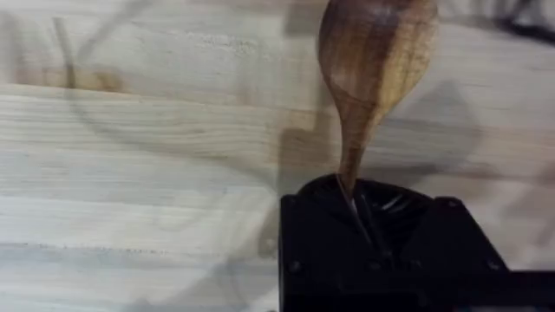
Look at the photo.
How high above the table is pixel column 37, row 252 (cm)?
0.0 centimeters
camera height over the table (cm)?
23.1 centimeters
